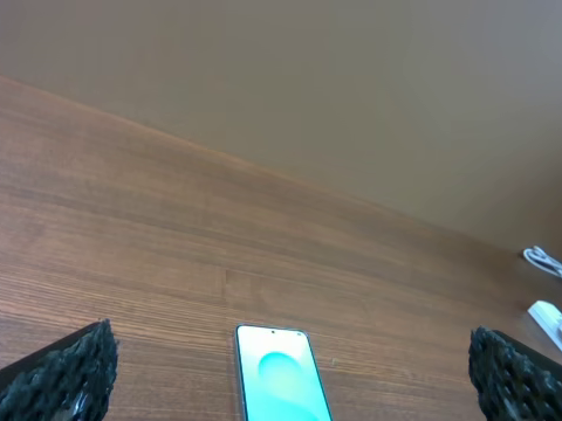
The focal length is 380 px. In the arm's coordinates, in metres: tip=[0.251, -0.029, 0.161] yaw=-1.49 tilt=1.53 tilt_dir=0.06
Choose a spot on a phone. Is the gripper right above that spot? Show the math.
Phone: at (281, 387)
Where the gripper would land: below the image
Gap right in the image ≈ 0.063 m
Gap up in the image ≈ 0.124 m
Image right, in the arm's axes = (cos(yaw), sin(yaw)) = (cos(-1.49), sin(-1.49)) = (0.081, -0.997)
Image up, in the arm's axes = (-sin(yaw), cos(yaw)) = (0.997, 0.081)
Move = gap right × image right + gap up × image up = 0.063 × (0.081, -0.997) + 0.124 × (0.997, 0.081) = (0.129, -0.053) m
New position = tip + move = (0.251, -0.029) + (0.129, -0.053) = (0.380, -0.082) m
Length of the move = √(0.129² + (-0.053)²) = 0.139 m
Lined up (within 0.02 m)? 0.139 ≥ 0.02, so no
